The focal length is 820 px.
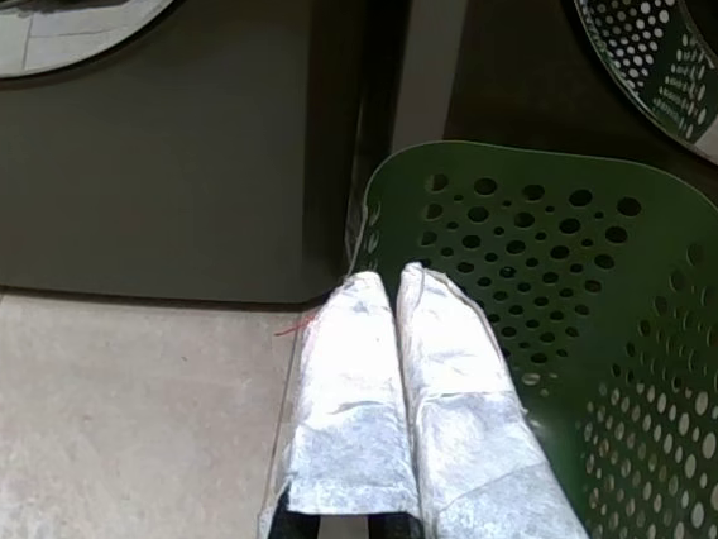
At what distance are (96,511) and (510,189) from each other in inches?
19.15

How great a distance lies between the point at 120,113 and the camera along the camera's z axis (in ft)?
2.39

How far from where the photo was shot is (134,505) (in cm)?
77.4

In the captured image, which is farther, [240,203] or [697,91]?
[240,203]

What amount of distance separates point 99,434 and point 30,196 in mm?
249

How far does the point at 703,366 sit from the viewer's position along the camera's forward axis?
0.61 metres

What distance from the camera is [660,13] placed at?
23.01 inches

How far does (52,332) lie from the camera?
0.90 metres

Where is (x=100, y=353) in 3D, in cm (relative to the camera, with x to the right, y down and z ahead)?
(-28.6, 9.3, 88.9)

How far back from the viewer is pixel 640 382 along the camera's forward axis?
721 millimetres

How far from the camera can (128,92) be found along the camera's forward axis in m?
0.71

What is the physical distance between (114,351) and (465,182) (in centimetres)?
44.5

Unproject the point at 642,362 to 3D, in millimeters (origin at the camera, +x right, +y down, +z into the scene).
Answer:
(247, 82, 719)

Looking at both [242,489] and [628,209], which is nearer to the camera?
[628,209]

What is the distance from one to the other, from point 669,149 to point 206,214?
1.405 ft

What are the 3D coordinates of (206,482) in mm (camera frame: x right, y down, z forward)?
(-152, 212, 797)

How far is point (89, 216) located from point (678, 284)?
556 millimetres

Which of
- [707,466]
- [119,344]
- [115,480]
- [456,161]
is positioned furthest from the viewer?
[119,344]

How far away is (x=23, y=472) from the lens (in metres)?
0.79

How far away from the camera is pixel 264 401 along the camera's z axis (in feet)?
2.85

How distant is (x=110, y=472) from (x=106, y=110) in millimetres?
349

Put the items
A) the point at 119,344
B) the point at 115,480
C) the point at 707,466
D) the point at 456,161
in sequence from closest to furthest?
the point at 707,466
the point at 456,161
the point at 115,480
the point at 119,344

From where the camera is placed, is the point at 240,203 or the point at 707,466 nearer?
the point at 707,466
